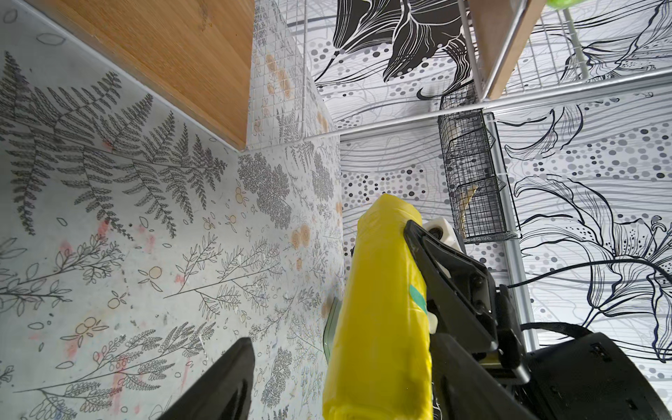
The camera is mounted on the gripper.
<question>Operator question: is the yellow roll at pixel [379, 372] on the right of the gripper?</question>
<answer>Yes.</answer>
